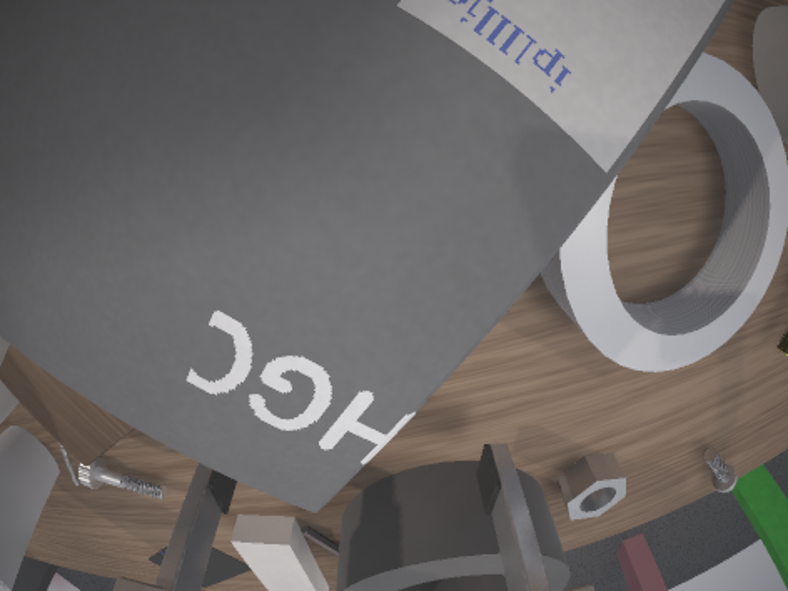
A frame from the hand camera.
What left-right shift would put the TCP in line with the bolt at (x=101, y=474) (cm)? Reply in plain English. With respect to the gripper tips, the lateral displacement of the bolt at (x=101, y=474) is 14.0 cm to the left.
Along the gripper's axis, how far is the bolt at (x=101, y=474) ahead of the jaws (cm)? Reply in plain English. Depth-wise, along the approach, the bolt at (x=101, y=474) lies in front of the fingers by 0.8 cm.
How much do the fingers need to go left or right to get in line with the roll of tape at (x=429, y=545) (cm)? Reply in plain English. Compared with the fingertips, the roll of tape at (x=429, y=545) sits off to the side by 2.8 cm to the right.
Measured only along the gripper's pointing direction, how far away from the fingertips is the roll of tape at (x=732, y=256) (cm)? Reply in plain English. The remaining forward travel before the fingers are even with the roll of tape at (x=732, y=256) is 1.1 cm.
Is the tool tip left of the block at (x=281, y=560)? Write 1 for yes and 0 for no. 0
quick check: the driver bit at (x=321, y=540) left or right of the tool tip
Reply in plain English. Horizontally, the driver bit at (x=321, y=540) is offset from the gripper to the left.
